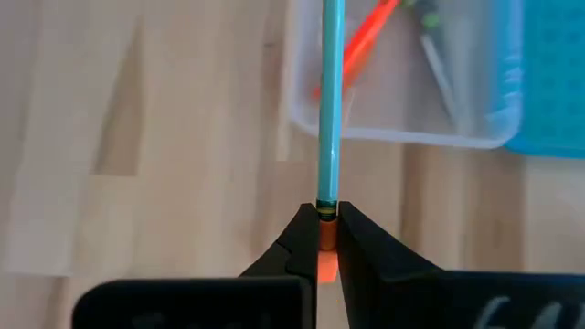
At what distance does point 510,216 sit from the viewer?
201 millimetres

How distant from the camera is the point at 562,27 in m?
0.210

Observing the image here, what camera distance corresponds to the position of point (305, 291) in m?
0.036

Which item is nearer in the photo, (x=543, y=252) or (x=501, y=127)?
(x=501, y=127)

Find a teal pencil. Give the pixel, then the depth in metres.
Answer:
(330, 100), 0.093 metres

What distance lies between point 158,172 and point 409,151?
0.564 feet

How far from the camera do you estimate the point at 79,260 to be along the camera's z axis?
0.643 ft

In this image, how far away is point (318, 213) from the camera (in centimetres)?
9.5

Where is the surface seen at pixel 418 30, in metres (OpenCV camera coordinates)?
(0.086, -0.097, 0.210)

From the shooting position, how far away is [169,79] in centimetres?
20.6

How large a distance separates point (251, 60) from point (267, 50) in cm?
1.3

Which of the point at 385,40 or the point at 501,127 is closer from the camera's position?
the point at 501,127

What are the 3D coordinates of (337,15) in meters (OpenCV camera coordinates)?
(0.012, -0.047, 0.092)

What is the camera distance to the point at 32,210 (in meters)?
0.198

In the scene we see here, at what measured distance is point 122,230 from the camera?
0.648 ft

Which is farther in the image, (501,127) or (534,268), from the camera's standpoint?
(534,268)

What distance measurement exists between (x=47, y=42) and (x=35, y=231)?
0.434 ft

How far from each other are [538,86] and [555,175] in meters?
0.064
